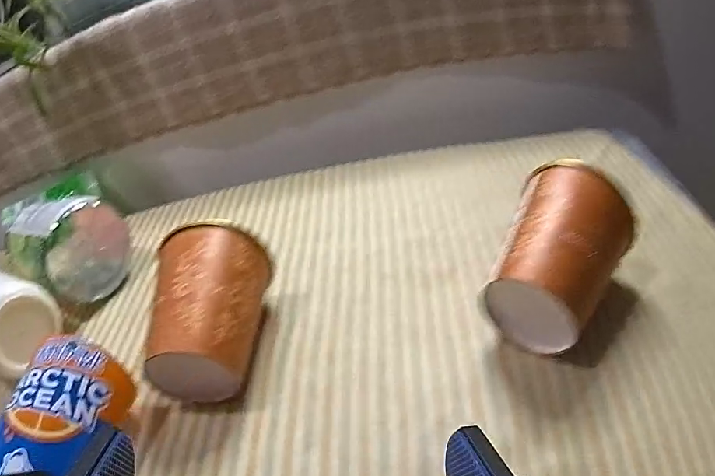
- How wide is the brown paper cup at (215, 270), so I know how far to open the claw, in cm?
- I'd estimate 5.8 centimeters.
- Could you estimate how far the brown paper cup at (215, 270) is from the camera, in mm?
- Somewhere near 250 millimeters.
